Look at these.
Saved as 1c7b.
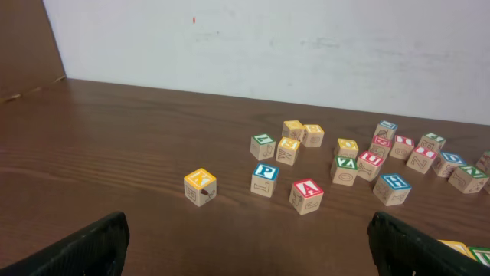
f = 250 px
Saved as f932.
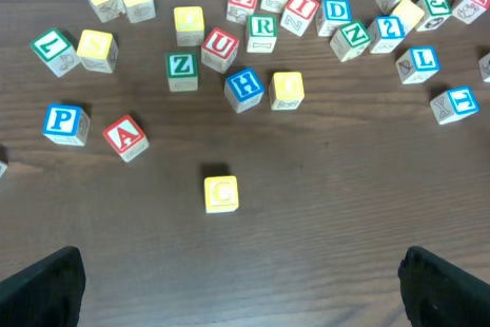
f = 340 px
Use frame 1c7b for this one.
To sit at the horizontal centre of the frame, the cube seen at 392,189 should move left.
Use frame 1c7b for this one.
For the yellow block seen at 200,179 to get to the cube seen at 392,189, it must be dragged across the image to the right.
